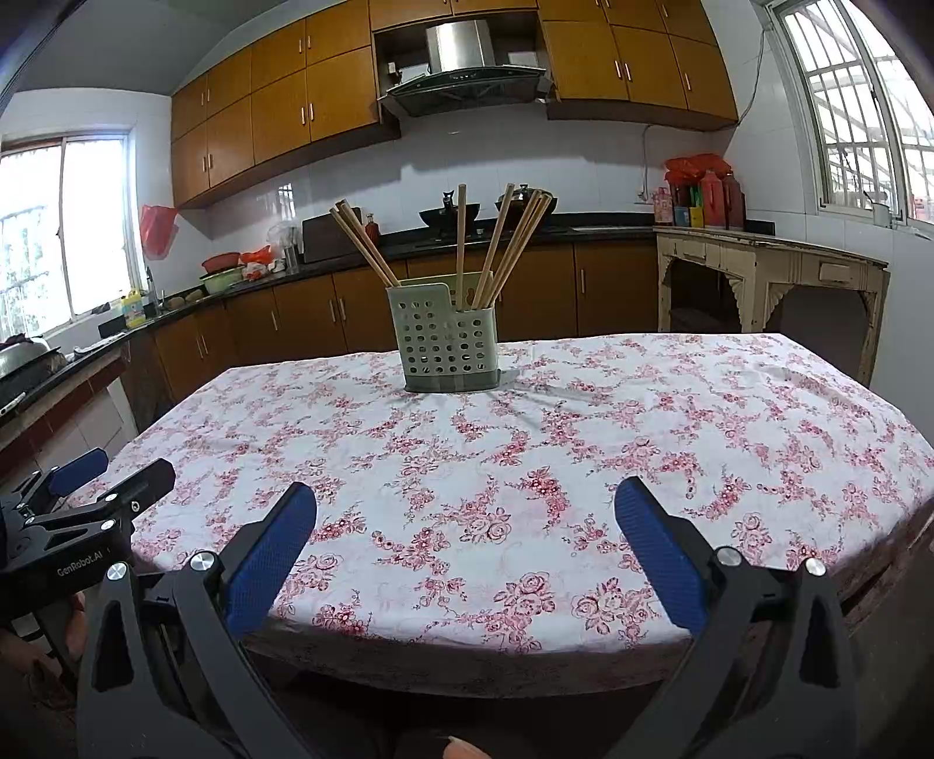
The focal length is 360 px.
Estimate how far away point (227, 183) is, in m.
1.68
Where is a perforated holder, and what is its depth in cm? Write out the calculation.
Pixel: (445, 346)
Opposite edges: (397, 340), (496, 328)
Size in pixels = sqrt((496 - 397)**2 + (340 - 328)**2) = 100 px
Physical size ~ 12.9 cm
Distance from the camera = focal length * physical size / size in pixels = 360 * 12.9 / 100 = 46.4 cm
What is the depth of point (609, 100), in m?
1.32
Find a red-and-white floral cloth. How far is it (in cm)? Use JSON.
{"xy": [465, 560], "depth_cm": 22.8}
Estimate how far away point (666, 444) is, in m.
0.31
